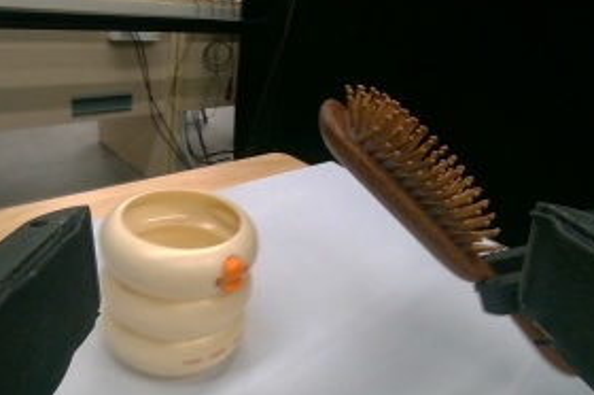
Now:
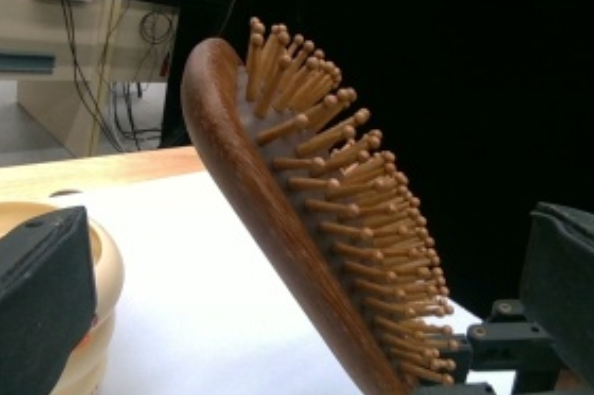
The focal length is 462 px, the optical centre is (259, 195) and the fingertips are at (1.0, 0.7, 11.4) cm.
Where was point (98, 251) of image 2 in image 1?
[236, 224]
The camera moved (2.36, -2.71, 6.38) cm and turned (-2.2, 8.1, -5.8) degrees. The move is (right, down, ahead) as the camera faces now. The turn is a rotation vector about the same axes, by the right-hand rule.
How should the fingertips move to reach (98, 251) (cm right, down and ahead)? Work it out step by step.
Same point in image 1: (236, 224)
Lens distortion: small
With the camera's turn undone = (236, 224) rotated by (2.2, -8.1, 5.8) degrees = (168, 201)
Disparity in x = 168 - 98 = 70 px
Pixels from centre = 168 - 259 = -91 px
Depth = (focal length · move right - pixels from centre · move ahead) / disparity = (462 · 2.36 - (-91) · 6.38) / 70 = (1090.32 - (-580.58)) / 70 = 1670.9 / 70 = 23.9 cm
Right of the camera = (x - centre x) · depth / focal length = (98 - 259) · 23.9 / 462 = -8.3 cm
Down from the camera = (y - centre y) · depth / focal length = (251 - 195) · 23.9 / 462 = 2.9 cm
From the fingertips = (right, down, depth) - fingertips = (-8.3, 2.9, 23.9) - (1.0, 0.7, 11.4) = (-9.3, 2.2, 12.5) cm
Between the fingers? no
